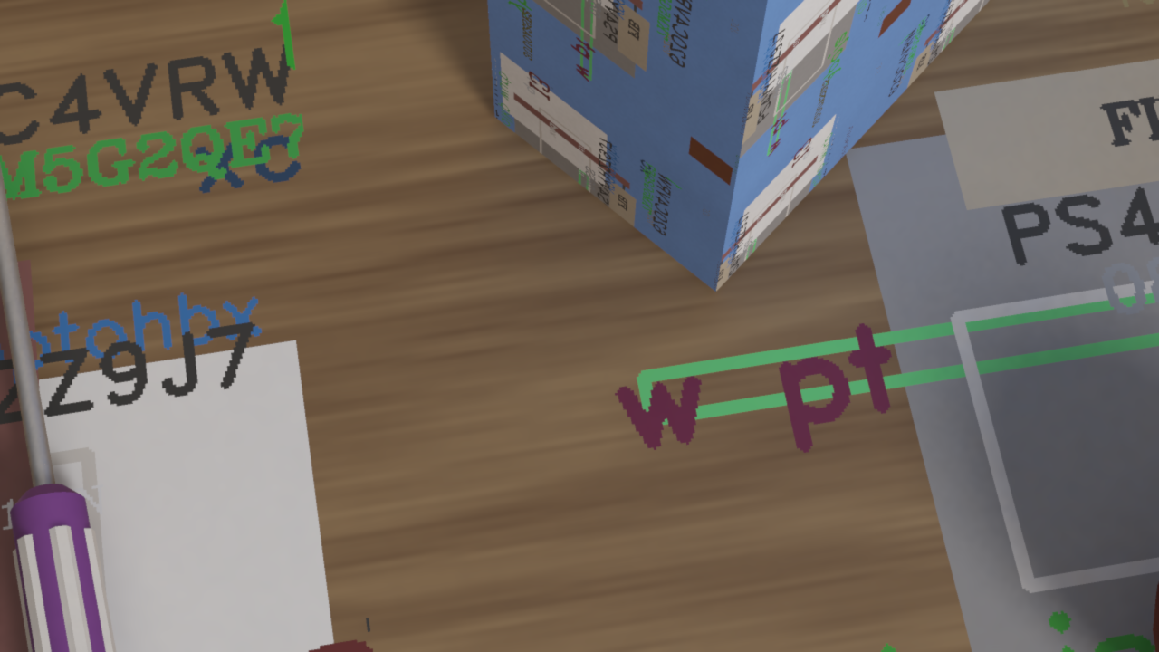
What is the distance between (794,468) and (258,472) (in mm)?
104

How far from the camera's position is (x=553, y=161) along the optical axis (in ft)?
1.337

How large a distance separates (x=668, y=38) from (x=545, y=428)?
0.091 meters

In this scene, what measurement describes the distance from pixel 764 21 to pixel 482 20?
0.130m

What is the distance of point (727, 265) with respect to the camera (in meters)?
0.390

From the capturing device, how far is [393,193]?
0.406 meters

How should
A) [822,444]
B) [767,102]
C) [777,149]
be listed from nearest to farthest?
[767,102] < [777,149] < [822,444]

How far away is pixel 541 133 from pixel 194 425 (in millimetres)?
91

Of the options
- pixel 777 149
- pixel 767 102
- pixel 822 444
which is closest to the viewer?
pixel 767 102

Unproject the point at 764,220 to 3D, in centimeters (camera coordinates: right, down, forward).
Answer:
(3.7, -2.1, 39.1)

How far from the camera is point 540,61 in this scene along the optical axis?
1.229ft

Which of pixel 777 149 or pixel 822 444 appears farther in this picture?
pixel 822 444

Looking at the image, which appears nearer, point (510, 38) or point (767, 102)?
point (767, 102)

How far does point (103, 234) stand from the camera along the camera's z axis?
1.319 feet

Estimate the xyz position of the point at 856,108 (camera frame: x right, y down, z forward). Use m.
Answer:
(0.055, -0.043, 0.390)

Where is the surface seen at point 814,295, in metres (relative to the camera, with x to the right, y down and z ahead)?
(0.047, -0.006, 0.398)

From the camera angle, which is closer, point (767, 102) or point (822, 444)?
point (767, 102)

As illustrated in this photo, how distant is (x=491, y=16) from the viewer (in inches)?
14.79

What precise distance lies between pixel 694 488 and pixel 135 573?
108mm

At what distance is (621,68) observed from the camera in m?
0.352

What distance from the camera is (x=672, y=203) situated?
380 mm

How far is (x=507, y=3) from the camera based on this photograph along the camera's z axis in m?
0.366

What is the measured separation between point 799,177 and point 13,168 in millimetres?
161
